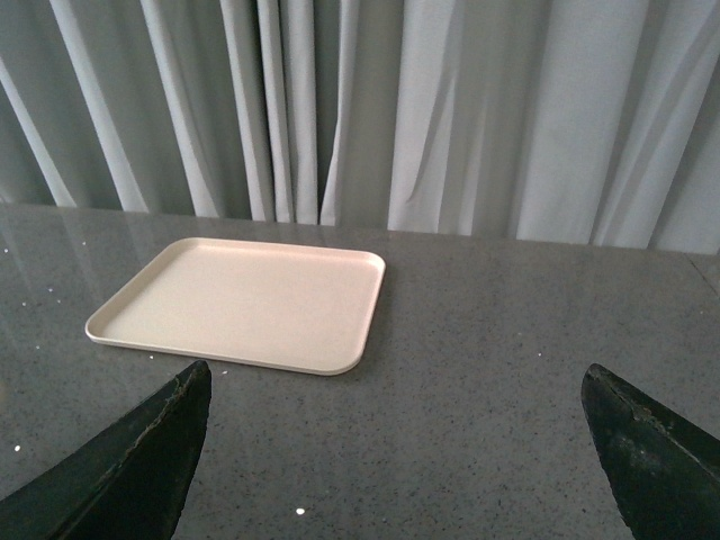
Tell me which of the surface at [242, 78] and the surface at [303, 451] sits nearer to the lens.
surface at [303, 451]
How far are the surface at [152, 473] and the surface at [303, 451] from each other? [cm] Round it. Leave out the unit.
31
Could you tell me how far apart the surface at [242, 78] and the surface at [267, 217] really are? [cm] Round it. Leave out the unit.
22
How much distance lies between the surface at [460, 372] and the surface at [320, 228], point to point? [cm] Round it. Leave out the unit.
36
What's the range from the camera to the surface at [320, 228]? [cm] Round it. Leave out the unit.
71
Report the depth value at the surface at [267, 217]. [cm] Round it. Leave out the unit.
73
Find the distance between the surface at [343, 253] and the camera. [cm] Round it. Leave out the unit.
62
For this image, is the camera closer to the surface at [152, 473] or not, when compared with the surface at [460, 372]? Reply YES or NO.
YES
